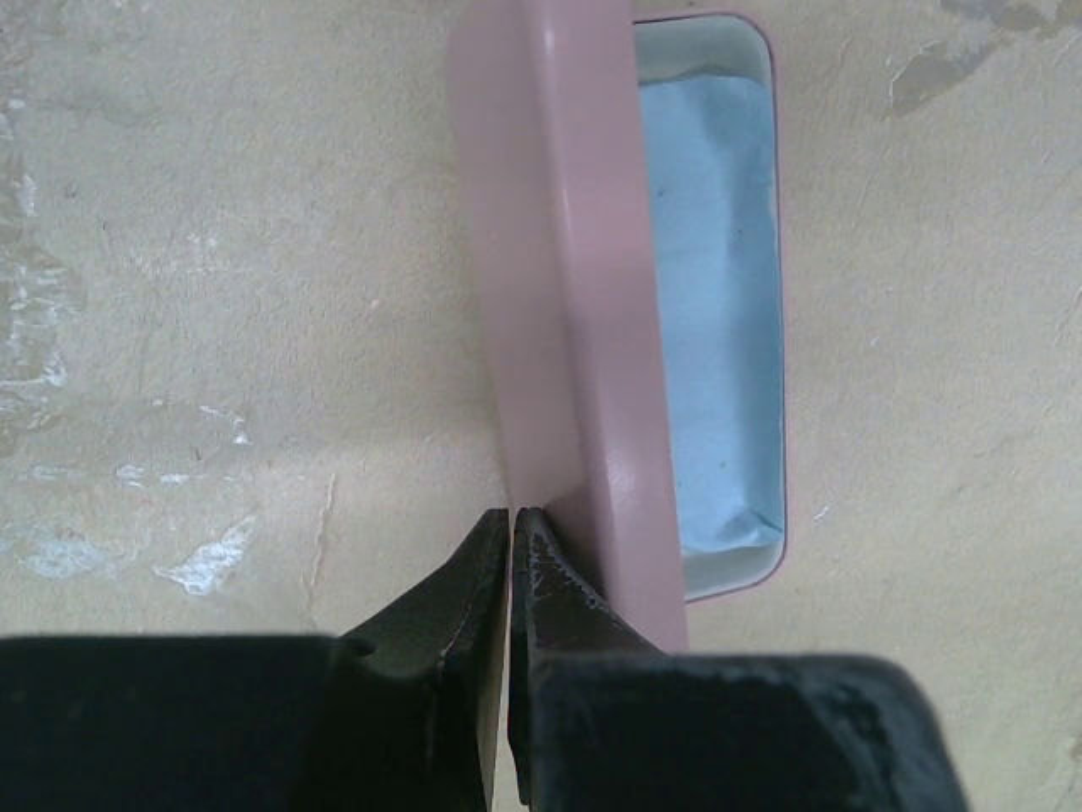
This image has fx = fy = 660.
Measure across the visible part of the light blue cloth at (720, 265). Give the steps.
Actual size ≈ 13.6 cm
Opposite edges: (704, 76), (745, 544)
Size in the image = sqrt((745 - 704)^2 + (544 - 76)^2) = 470 px
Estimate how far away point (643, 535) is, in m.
0.112
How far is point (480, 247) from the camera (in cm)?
15.9
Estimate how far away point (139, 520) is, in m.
0.178
